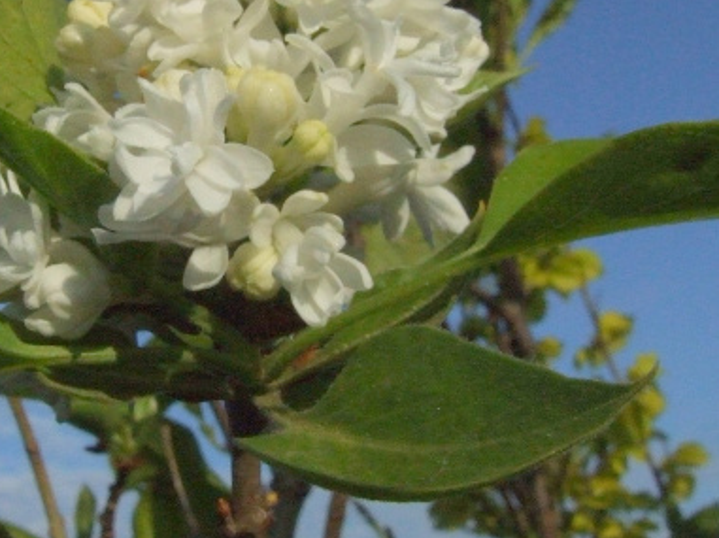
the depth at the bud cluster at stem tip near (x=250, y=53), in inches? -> I'd say 14.8 inches.
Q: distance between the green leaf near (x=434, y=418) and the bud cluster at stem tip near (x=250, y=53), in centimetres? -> It's about 8.5 centimetres.
